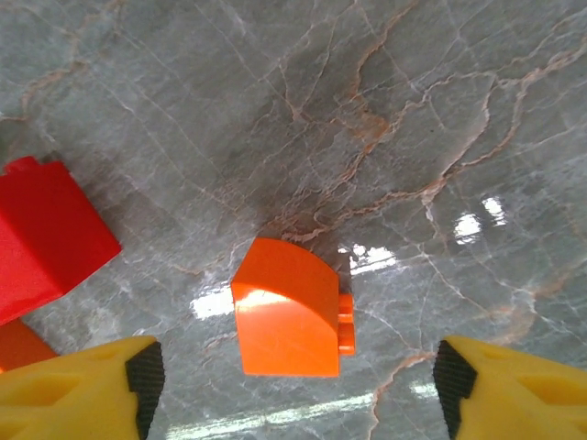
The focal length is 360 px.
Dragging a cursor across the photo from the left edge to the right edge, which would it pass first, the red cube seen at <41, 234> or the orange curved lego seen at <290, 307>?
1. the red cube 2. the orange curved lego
1.
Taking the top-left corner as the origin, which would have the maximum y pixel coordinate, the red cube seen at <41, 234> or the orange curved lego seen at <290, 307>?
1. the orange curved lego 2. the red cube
1.
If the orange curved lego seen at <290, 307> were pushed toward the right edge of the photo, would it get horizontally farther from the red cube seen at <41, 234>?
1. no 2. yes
2.
